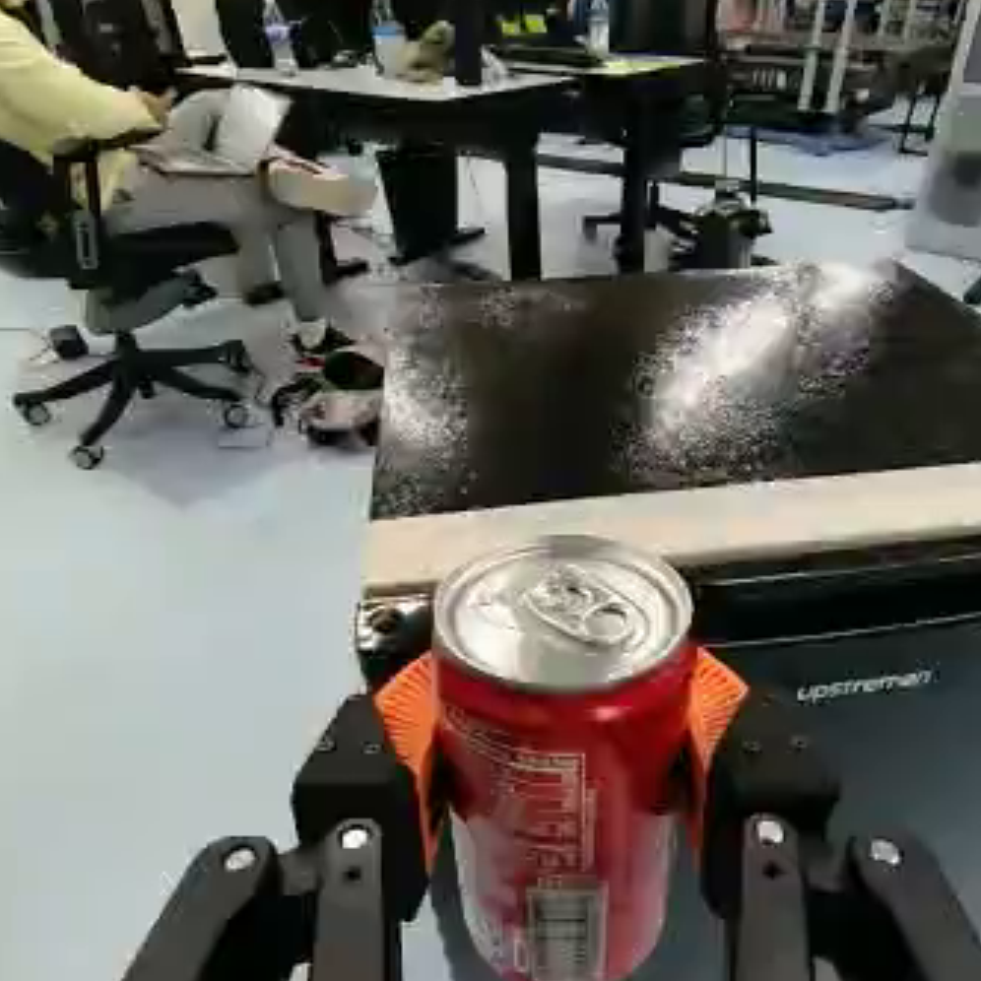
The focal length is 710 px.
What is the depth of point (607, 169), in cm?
452.2
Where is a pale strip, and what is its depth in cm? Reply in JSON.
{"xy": [908, 503], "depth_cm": 35.8}
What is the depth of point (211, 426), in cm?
204.1
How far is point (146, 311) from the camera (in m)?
1.789
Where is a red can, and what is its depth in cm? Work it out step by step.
Position in the image: (559, 633)
Opposite edges: (450, 766), (672, 766)
Apparent size = 672 − 450 = 222 px
Real size ≈ 4.6 cm
Distance = focal length × real size ÷ apparent size = 710 × 4.6 ÷ 222 = 14.7 cm
